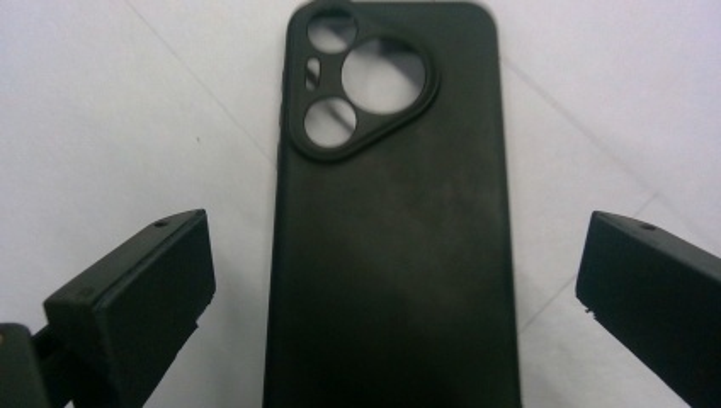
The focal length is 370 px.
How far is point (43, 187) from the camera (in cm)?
13.6
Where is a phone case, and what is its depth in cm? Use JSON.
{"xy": [391, 230], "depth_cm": 12.2}
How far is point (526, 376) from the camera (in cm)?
12.0
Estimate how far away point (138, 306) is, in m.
0.063
